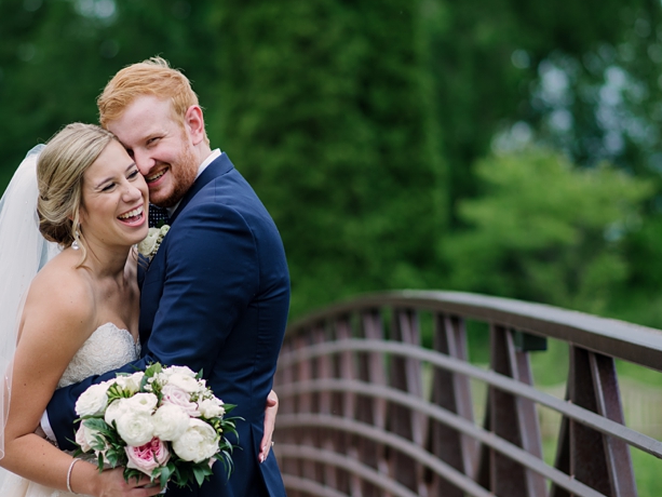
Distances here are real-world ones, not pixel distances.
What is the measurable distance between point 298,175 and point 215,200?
11.0m

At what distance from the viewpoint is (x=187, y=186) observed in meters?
2.66

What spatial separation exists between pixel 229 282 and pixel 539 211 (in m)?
15.8

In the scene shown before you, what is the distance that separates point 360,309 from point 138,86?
2625 mm

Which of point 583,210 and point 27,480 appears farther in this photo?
point 583,210

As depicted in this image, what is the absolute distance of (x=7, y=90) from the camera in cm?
1967

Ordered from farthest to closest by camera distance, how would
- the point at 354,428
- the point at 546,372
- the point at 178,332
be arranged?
the point at 546,372
the point at 354,428
the point at 178,332

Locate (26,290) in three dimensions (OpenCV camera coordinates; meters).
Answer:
(-0.83, 0.11, 2.77)

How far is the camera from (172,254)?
2367mm

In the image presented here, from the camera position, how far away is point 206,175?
8.62ft

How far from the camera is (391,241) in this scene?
15275mm

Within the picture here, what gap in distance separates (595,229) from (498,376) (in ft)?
51.1

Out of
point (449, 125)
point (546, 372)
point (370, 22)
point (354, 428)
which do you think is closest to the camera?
point (354, 428)

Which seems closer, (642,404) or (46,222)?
(46,222)

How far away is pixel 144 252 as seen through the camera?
2.78 meters

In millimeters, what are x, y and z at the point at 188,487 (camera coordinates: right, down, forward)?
(-340, 571, 2439)

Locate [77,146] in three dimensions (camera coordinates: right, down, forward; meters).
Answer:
(-0.63, -0.25, 2.52)

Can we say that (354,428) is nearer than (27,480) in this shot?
No

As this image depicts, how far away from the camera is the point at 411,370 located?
4.43 meters

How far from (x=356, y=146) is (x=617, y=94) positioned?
13.9 metres

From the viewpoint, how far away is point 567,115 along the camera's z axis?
84.6ft

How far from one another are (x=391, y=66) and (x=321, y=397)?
10.0 metres

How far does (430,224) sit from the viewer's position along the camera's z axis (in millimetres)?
15494
